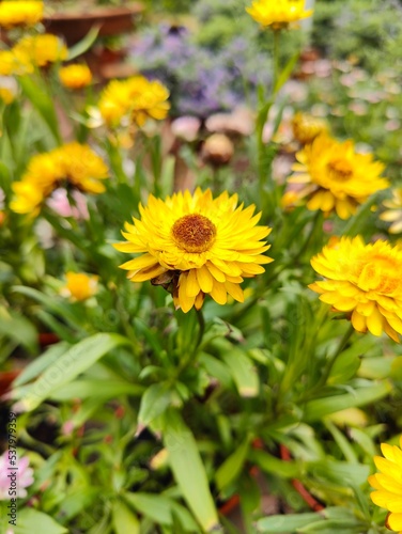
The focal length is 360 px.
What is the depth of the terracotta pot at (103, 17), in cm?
78.8
